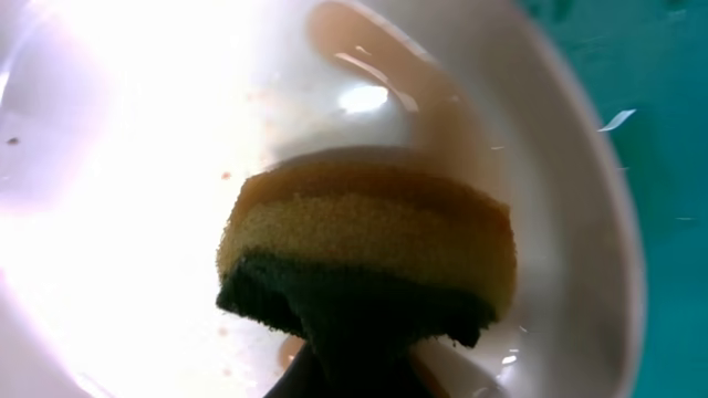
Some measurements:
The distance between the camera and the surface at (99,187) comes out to 4 inches.
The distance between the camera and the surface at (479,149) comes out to 3 inches.
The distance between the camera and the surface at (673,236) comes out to 3 inches.
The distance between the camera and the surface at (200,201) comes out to 4 inches.
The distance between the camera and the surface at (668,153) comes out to 3 inches.
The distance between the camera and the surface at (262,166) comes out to 4 inches.
